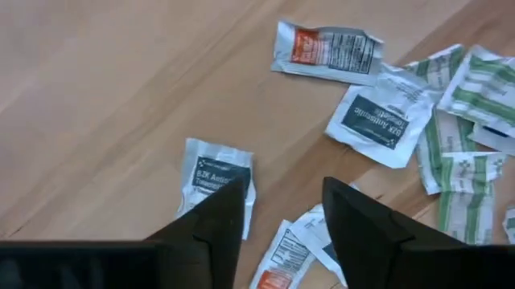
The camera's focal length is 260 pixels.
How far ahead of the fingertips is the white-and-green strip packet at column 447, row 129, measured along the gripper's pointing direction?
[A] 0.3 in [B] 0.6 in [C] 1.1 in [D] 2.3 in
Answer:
[D]
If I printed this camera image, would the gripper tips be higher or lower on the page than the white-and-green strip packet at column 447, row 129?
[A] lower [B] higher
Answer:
[A]
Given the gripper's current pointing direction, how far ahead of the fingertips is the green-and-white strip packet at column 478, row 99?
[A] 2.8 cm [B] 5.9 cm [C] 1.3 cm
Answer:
[B]
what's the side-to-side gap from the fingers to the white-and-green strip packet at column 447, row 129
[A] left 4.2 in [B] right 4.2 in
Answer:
[B]
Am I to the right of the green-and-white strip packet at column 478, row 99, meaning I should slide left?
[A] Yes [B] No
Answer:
[B]
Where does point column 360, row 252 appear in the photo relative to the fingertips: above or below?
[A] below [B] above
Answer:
[A]
